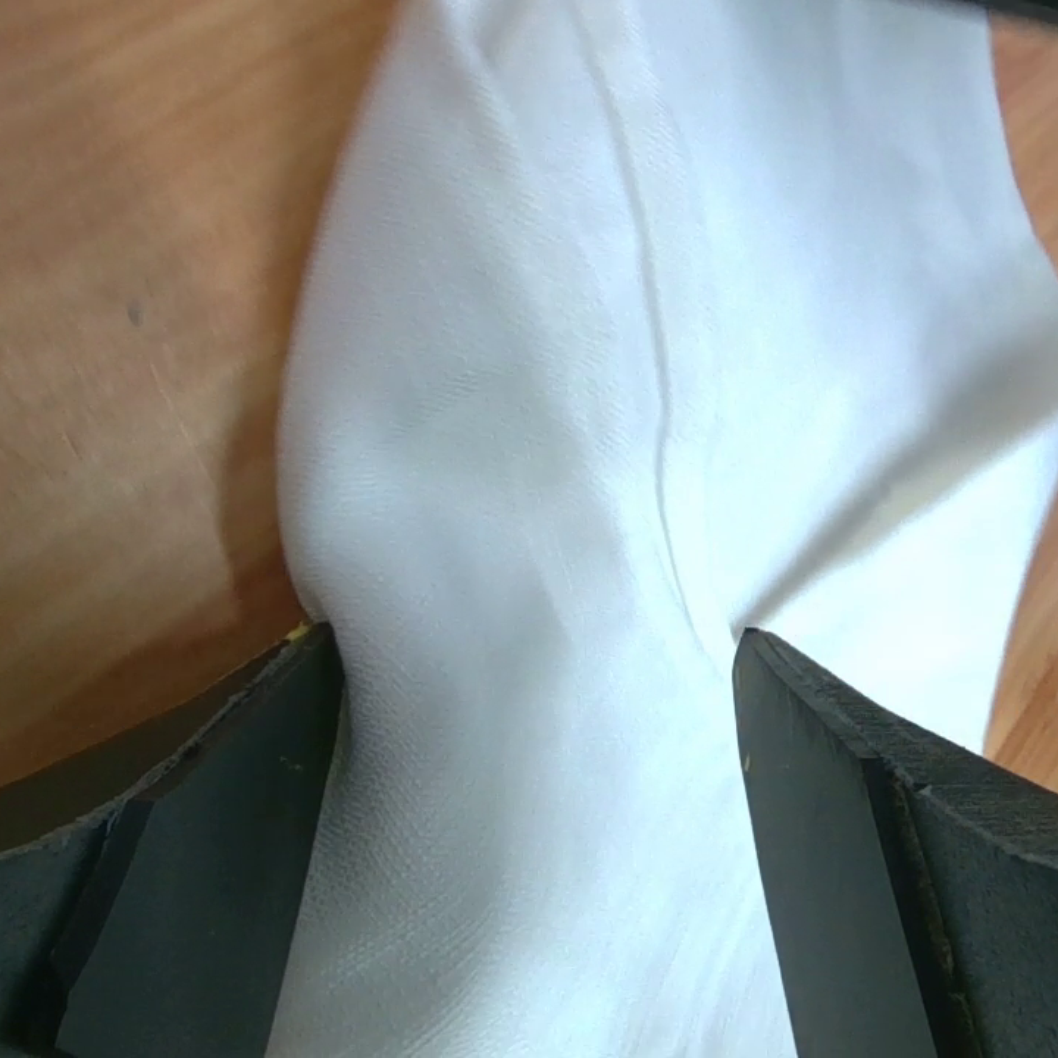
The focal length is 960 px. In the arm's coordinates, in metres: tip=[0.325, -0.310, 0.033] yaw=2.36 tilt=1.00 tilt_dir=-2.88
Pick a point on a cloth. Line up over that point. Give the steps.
Cloth: pixel (691, 387)
Where the gripper would land: (465, 642)
Error right in the picture ≈ 0.057 m
Error up in the picture ≈ 0.047 m
Picture right, in the arm's axes = (cos(yaw), sin(yaw)) = (cos(2.36), sin(2.36)) = (-0.710, 0.704)
Picture up, in the arm's axes = (-sin(yaw), cos(yaw)) = (-0.704, -0.710)
Move = error right * picture right + error up * picture up = 0.057 * (-0.710, 0.704) + 0.047 * (-0.704, -0.710) = (-0.074, 0.007) m
New position = tip + move = (0.325, -0.310) + (-0.074, 0.007) = (0.251, -0.303) m
Length of the move = sqrt((-0.074)^2 + 0.007^2) = 0.074 m
Lined up before moving (within 0.02 m)? 0.074 >= 0.02, so no
